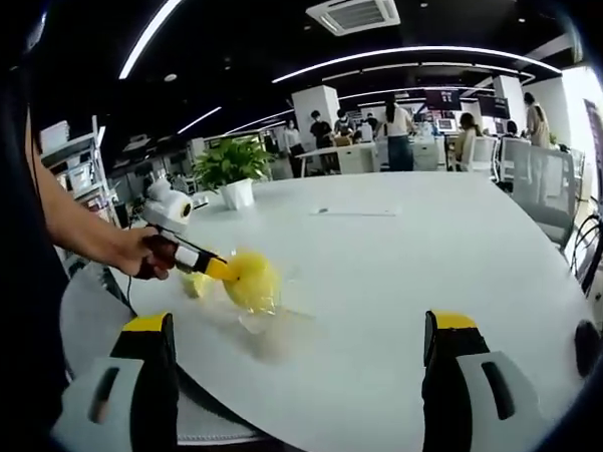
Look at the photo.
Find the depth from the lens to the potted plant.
Around 0.83 m.
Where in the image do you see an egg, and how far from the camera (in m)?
I don't see any egg in this image.
